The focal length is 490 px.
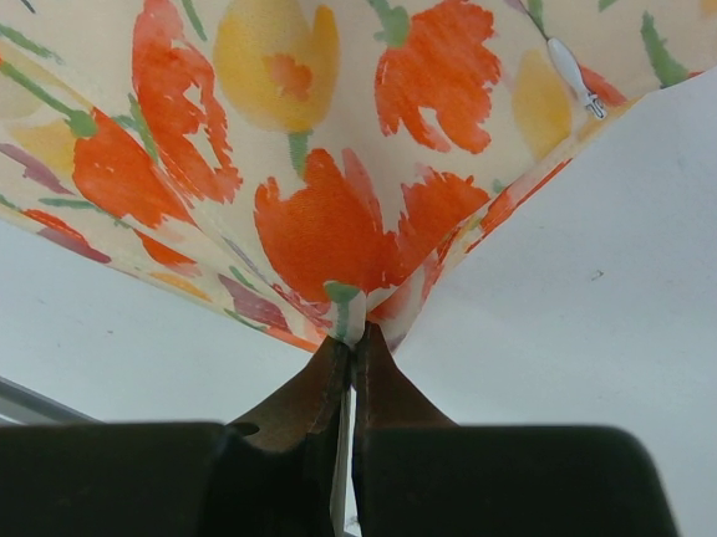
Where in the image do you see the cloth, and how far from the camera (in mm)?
(323, 119), 135 mm

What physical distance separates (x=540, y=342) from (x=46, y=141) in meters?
0.18

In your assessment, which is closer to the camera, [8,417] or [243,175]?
[243,175]

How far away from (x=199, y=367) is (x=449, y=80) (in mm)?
171

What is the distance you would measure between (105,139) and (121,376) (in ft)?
0.45

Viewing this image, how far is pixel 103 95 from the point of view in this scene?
0.14 m

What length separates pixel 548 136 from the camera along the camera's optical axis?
13.5cm

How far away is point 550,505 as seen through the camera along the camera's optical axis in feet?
0.10

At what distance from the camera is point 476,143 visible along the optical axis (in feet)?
0.45

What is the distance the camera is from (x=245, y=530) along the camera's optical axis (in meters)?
0.04

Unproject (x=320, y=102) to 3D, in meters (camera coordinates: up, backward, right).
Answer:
(0.045, -0.133, -0.010)

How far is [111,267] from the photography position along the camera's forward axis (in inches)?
7.76

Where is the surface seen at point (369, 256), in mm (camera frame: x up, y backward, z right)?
(3, -143, 3)

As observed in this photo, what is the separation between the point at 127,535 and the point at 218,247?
0.453ft

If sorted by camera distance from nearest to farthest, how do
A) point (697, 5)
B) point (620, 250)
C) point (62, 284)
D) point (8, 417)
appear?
1. point (697, 5)
2. point (620, 250)
3. point (62, 284)
4. point (8, 417)

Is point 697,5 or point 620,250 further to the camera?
point 620,250

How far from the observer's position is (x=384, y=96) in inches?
5.29

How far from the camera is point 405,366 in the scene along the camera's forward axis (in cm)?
20.9
